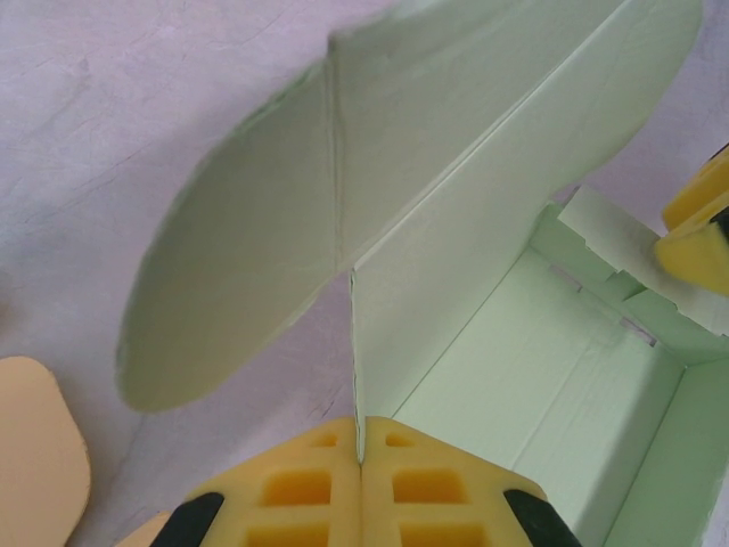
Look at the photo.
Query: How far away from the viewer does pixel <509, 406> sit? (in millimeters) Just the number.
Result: 206
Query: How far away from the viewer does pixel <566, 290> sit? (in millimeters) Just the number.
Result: 233
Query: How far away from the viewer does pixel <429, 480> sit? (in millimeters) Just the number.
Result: 71
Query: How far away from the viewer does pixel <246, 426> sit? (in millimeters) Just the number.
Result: 193
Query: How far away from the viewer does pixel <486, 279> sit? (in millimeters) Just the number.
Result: 213
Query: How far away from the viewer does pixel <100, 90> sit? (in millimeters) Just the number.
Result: 262
